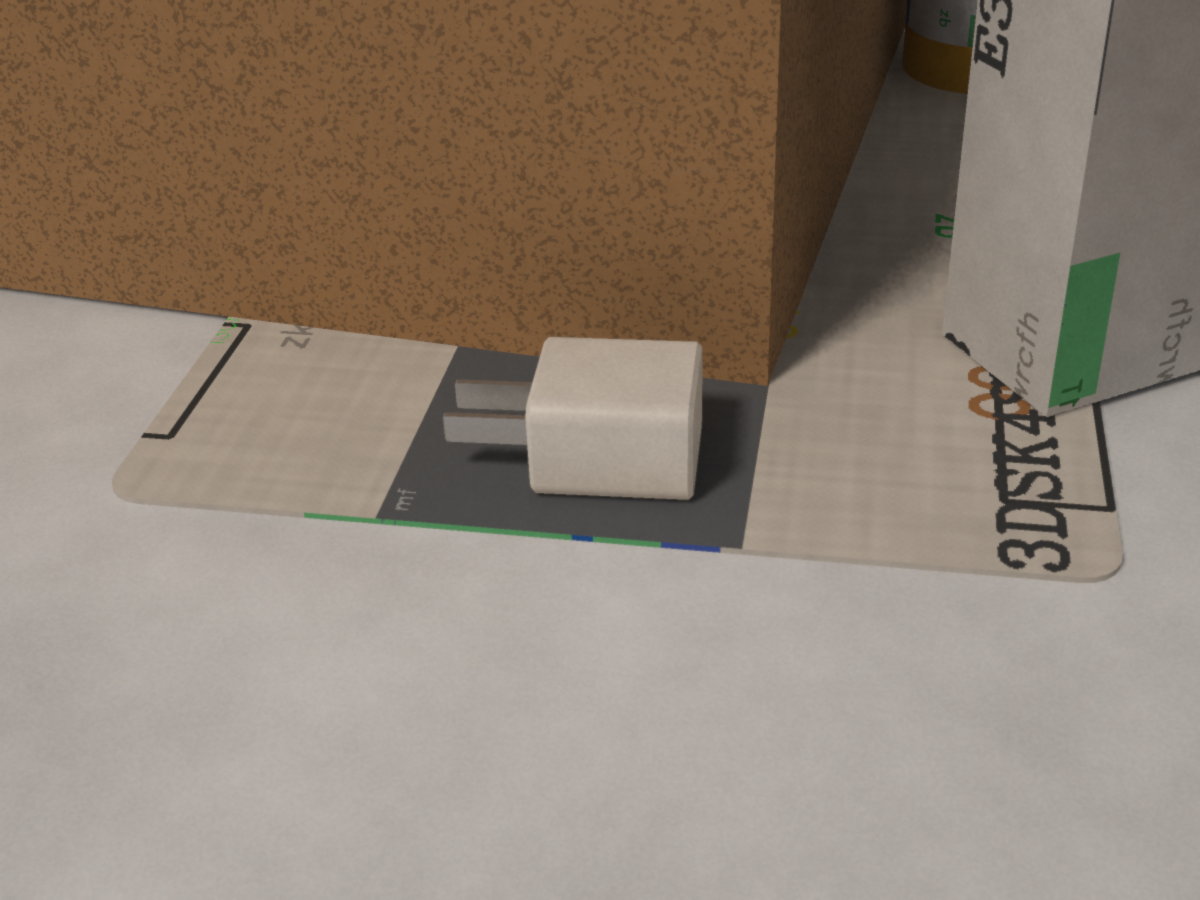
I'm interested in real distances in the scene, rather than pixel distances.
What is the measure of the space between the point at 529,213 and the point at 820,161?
0.082 metres

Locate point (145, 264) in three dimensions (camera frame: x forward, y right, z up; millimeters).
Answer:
(389, -112, 46)

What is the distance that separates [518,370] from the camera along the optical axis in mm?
365

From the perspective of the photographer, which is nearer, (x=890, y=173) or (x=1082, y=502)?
(x=1082, y=502)

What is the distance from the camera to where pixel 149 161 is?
1.216 feet

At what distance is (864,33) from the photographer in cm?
43.7

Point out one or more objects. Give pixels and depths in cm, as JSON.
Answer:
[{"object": "charger", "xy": [597, 417], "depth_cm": 31.1}]

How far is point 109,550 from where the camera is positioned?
316 mm

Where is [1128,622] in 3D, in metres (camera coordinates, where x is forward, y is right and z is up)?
(0.289, 0.097, -0.032)

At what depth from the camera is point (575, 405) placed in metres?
0.312

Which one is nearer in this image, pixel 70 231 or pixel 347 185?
pixel 347 185

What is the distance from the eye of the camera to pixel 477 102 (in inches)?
13.28

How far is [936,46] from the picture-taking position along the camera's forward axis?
0.489 metres

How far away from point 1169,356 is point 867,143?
0.142 metres

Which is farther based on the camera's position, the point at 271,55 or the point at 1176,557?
the point at 271,55

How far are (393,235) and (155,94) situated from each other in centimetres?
6.3

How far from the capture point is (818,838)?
0.250 m

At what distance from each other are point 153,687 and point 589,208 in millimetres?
137
